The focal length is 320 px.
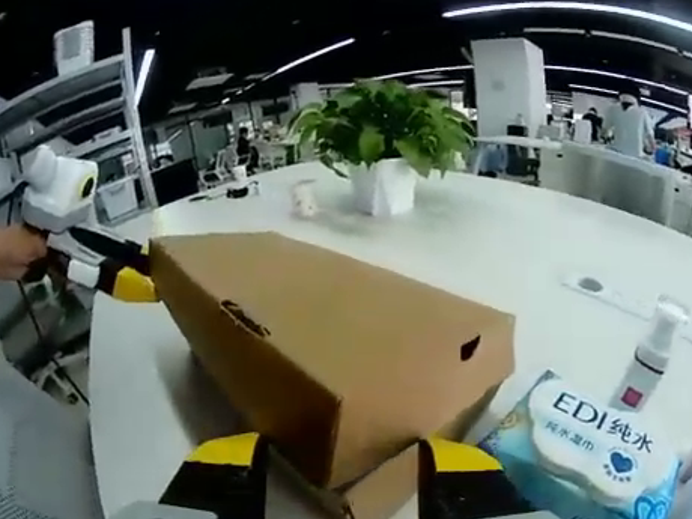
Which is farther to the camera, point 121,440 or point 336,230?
point 336,230

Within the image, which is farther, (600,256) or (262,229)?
(262,229)

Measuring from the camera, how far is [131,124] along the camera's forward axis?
1.64m

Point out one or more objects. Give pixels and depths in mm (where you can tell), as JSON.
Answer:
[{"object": "lid", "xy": [328, 333], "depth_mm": 119}, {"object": "spray bottle", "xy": [646, 349]}]

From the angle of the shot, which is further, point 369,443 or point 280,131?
point 280,131

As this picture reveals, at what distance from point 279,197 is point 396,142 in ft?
1.76

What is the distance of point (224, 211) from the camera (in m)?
0.95

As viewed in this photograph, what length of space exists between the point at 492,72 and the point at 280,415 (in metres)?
5.83

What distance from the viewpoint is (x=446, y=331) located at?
0.13 metres

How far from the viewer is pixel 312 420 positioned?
8.7 cm

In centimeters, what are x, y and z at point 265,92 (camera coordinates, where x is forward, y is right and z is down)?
(601.7, -169.5, -363.1)

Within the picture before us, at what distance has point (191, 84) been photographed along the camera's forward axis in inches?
193.02

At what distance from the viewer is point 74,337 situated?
1.59m

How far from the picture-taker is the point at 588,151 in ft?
2.54

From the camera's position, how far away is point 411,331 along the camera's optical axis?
0.12m

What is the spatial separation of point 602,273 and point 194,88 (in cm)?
682.5

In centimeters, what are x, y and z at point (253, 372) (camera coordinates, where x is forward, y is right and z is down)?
(11.3, -3.6, 4.3)

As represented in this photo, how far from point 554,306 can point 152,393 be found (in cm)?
47.4
